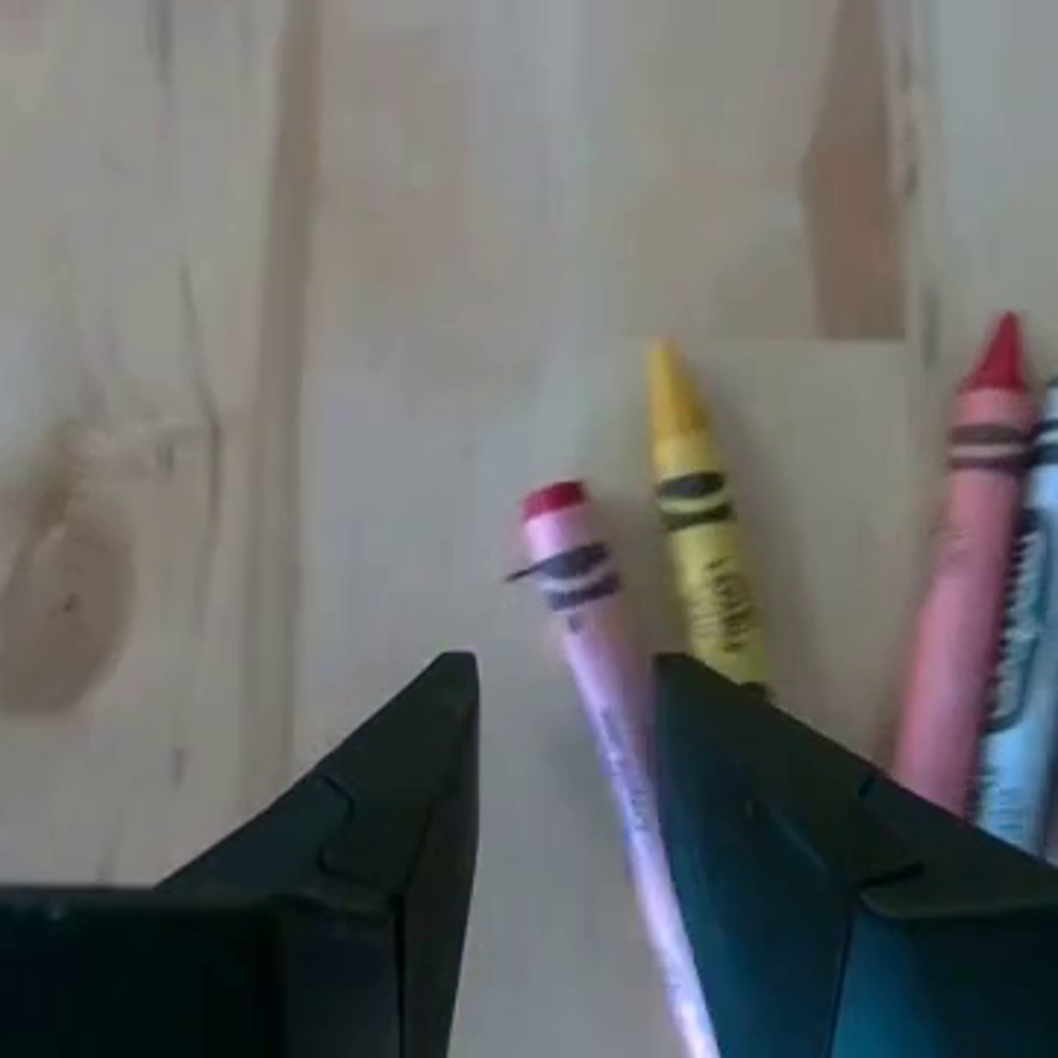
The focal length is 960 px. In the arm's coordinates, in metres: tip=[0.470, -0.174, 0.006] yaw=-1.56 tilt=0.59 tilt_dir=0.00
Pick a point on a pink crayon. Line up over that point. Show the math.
Pink crayon: at (592, 662)
Where the gripper would land: (568, 708)
Error right in the image ≈ 0.003 m
Error up in the image ≈ 0.005 m
Image right, in the arm's axes = (cos(yaw), sin(yaw)) = (cos(-1.56), sin(-1.56)) = (0.011, -1.000)
Image up, in the arm's axes = (-sin(yaw), cos(yaw)) = (1.000, 0.011)
Move = error right * image right + error up * image up = 0.003 * (0.011, -1.000) + 0.005 * (1.000, 0.011) = (0.005, -0.003) m
Target = tip + move = (0.470, -0.174) + (0.005, -0.003) = (0.475, -0.177) m
Length of the move = sqrt(0.005^2 + (-0.003)^2) = 0.006 m
Lined up before the move (within 0.02 m)? 0.006 < 0.02, so yes
